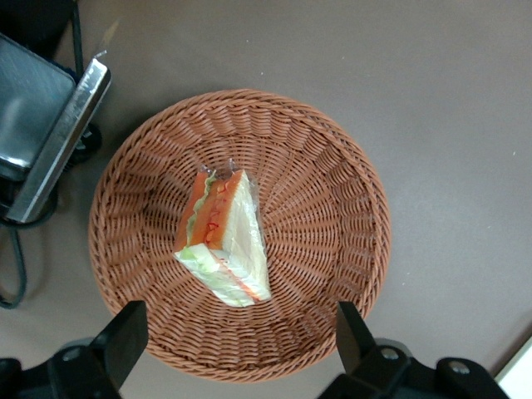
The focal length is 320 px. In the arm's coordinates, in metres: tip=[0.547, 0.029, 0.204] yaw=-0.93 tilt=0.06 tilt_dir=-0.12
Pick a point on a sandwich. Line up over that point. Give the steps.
Sandwich: at (225, 238)
Going straight down, the gripper lands at: (247, 249)
Error right in the image ≈ -0.015 m
Error up in the image ≈ 0.018 m
Image right, in the arm's axes = (cos(yaw), sin(yaw)) = (cos(-0.93), sin(-0.93)) = (0.598, -0.802)
Image up, in the arm's axes = (-sin(yaw), cos(yaw)) = (0.802, 0.598)
Move = error right × image right + error up × image up = -0.015 × (0.598, -0.802) + 0.018 × (0.802, 0.598) = (0.005, 0.023) m
Goal = tip + move = (0.547, 0.029) + (0.005, 0.023) = (0.552, 0.052) m
Length of the move = √(0.005² + 0.023²) = 0.024 m
Lined up before the move (within 0.02 m)? 0.024 ≥ 0.02, so no
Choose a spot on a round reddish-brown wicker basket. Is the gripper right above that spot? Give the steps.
Round reddish-brown wicker basket: at (320, 150)
Going straight down, the gripper lands at: (247, 249)
Error right in the image ≈ 0.073 m
Error up in the image ≈ 0.086 m
Image right, in the arm's axes = (cos(yaw), sin(yaw)) = (cos(-0.93), sin(-0.93)) = (0.598, -0.802)
Image up, in the arm's axes = (-sin(yaw), cos(yaw)) = (0.802, 0.598)
Move = error right × image right + error up × image up = 0.073 × (0.598, -0.802) + 0.086 × (0.802, 0.598) = (0.113, -0.007) m
Goal = tip + move = (0.547, 0.029) + (0.113, -0.007) = (0.660, 0.022) m
Length of the move = √(0.113² + (-0.007)²) = 0.113 m
Lined up (within 0.02 m)? 0.113 ≥ 0.02, so no
